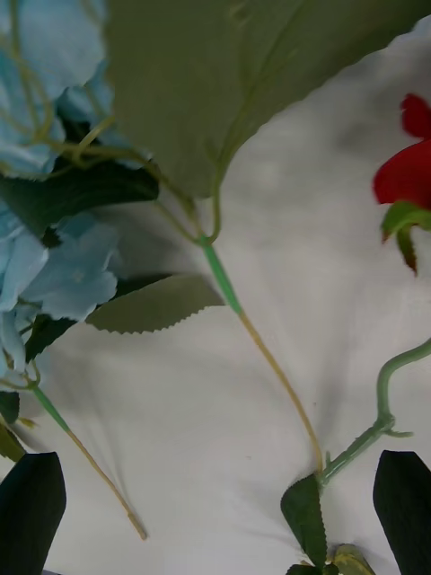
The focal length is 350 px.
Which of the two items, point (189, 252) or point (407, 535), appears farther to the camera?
point (189, 252)

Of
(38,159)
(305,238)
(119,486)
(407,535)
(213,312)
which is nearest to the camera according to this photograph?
(407,535)

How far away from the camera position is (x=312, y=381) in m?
0.184

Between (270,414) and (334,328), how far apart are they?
0.225 feet

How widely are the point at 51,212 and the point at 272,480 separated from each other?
208 mm

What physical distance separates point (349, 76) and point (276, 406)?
0.525ft

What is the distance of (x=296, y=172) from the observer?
14.0 cm

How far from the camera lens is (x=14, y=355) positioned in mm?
136

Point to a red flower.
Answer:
(409, 172)

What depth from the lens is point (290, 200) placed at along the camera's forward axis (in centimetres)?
14.6

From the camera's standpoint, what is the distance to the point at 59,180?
11.8cm

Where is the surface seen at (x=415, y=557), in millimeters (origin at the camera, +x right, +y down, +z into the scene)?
(46, 60, 79)

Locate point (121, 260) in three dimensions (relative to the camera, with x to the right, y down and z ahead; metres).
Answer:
(-0.046, -0.015, 0.182)

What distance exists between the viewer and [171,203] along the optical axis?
0.161 meters

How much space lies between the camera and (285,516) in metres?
0.231

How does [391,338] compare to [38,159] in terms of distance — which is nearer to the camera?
[38,159]

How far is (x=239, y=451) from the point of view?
8.78 inches

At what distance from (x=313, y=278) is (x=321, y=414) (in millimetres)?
82
